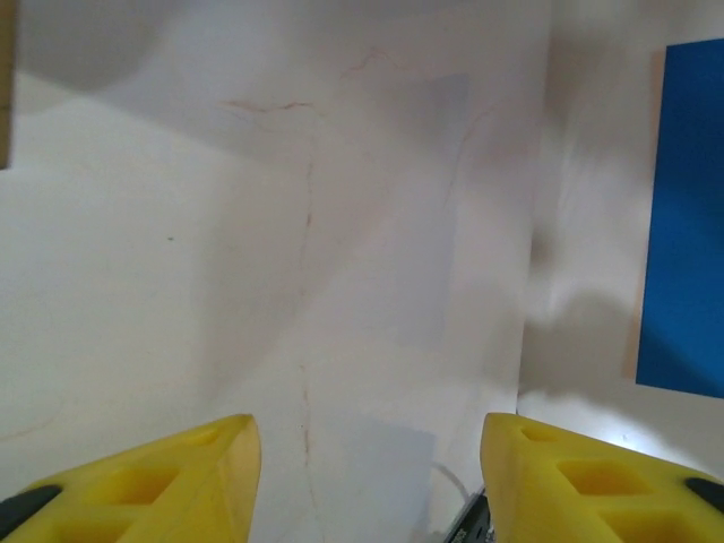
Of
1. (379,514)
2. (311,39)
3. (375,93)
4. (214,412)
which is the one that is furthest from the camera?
(379,514)

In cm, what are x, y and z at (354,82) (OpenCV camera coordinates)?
(-0.3, -6.7, 15.9)

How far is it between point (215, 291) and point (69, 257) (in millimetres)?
36

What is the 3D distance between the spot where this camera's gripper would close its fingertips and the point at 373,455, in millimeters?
116

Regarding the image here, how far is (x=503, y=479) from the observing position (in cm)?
8.0

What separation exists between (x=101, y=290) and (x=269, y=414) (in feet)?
0.216

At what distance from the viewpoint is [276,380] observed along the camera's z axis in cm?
13.4

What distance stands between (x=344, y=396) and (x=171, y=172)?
0.108m

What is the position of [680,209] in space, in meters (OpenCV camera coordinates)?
(0.382, -0.071, 0.530)

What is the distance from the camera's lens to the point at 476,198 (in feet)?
1.024

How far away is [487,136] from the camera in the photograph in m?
0.323

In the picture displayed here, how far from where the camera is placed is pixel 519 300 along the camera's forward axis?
1.632ft

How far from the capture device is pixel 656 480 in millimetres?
63

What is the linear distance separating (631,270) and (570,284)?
7.2cm

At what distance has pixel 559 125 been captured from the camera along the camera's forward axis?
597 mm

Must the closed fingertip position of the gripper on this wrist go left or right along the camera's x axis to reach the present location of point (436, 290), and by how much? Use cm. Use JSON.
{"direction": "right", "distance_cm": 4.0}

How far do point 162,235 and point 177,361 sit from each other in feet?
0.096

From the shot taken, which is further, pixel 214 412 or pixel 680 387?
pixel 680 387

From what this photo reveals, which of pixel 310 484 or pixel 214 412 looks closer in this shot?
pixel 214 412

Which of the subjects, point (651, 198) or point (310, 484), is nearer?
point (310, 484)

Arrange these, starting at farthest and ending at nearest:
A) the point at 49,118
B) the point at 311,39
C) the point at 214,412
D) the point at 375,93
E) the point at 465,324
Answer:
the point at 465,324 → the point at 375,93 → the point at 311,39 → the point at 214,412 → the point at 49,118

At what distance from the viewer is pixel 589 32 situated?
23.06 inches

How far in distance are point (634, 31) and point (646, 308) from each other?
35.3 cm

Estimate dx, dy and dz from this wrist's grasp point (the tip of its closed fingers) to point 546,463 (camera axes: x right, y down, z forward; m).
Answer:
(0.027, -0.004, -0.025)

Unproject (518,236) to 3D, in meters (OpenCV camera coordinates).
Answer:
(0.162, -0.033, 0.462)

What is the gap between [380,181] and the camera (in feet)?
0.601

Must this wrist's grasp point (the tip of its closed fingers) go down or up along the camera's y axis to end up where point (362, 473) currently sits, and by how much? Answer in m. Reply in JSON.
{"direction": "down", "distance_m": 0.053}
